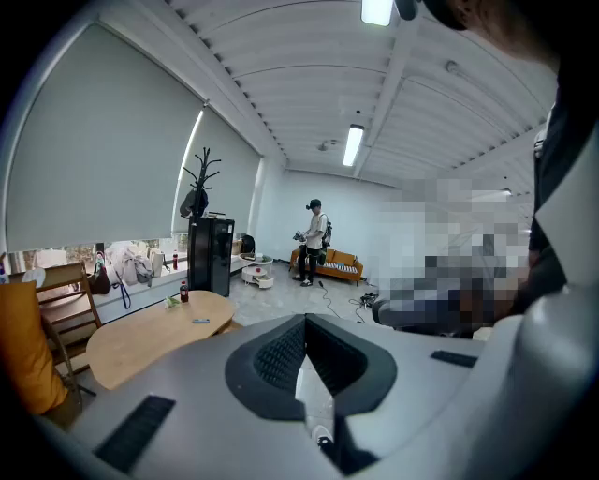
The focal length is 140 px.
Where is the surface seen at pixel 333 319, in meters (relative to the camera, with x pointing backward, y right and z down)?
(-0.097, 0.024, 0.058)

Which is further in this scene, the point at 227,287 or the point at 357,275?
the point at 357,275

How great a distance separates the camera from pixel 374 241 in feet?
11.426

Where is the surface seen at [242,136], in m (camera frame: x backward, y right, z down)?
(-2.054, -1.046, -1.861)

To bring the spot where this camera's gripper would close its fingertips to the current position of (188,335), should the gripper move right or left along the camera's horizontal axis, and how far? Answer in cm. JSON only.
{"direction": "left", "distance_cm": 63.3}

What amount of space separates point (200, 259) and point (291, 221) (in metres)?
2.713

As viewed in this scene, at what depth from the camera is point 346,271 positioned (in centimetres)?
305.4

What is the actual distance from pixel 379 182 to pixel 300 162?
7.386 feet

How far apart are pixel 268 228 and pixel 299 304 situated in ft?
7.150

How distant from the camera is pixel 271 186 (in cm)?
330.6

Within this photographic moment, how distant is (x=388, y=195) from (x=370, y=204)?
2.025 feet

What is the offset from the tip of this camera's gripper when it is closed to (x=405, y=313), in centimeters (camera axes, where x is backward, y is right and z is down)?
(0.1, 9.2, 1.6)

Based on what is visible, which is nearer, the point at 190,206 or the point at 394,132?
the point at 190,206

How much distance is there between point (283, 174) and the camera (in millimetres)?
3797

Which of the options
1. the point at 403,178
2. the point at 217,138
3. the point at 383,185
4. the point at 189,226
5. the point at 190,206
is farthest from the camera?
the point at 383,185

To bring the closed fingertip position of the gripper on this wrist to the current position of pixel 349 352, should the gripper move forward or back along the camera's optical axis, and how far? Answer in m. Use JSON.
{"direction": "back", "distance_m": 0.048}

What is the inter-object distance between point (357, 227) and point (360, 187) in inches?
44.28

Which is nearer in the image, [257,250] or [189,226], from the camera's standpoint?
[189,226]

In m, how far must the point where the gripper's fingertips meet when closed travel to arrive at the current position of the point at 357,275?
3.245

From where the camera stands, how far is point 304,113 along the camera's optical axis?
1.820 m

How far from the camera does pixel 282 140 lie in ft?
8.917

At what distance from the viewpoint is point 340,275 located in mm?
3083

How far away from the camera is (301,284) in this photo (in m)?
2.684

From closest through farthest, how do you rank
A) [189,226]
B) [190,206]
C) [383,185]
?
[190,206], [189,226], [383,185]

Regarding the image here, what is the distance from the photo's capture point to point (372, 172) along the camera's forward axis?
336.9 cm

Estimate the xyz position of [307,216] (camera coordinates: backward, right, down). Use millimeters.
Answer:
(-3754, 148, -682)

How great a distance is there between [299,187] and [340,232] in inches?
65.73
